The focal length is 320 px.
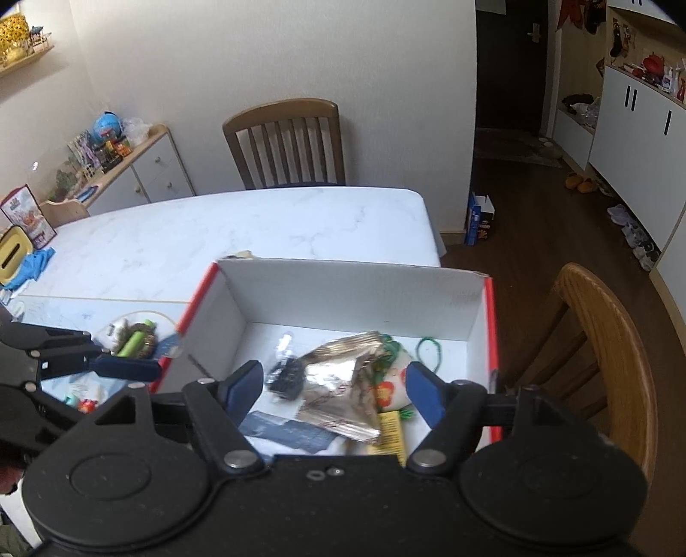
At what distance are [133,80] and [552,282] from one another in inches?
84.68

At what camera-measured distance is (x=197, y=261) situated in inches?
20.15

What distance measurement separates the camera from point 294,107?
1.020m

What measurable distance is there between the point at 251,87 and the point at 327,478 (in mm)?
1326

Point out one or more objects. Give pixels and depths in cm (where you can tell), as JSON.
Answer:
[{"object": "yellow packet", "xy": [390, 437], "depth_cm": 25.7}, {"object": "wooden chair", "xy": [609, 342], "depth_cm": 30.0}, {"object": "crumpled silver foil pouch", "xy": [338, 368], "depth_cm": 26.9}, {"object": "white marble-patterned table", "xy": [240, 227], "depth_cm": 55.4}, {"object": "green bead bracelet", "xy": [428, 350]}]

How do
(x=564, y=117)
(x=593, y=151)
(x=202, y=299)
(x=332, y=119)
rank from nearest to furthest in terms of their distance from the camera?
(x=202, y=299) → (x=332, y=119) → (x=593, y=151) → (x=564, y=117)

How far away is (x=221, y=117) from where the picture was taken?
112.7cm

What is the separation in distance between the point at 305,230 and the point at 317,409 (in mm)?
326

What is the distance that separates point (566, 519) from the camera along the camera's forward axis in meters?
0.032

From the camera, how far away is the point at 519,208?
1668mm

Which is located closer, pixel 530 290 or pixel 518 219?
pixel 530 290

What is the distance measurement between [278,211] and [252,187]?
81.8cm

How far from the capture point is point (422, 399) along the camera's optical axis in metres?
0.111

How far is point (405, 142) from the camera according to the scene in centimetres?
116.2

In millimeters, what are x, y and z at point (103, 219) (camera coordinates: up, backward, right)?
(213, -724, -675)

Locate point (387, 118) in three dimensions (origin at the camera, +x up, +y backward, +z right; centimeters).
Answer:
(67.5, -109.5, 19.6)

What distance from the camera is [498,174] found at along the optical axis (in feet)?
6.343

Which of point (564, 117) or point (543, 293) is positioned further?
point (564, 117)
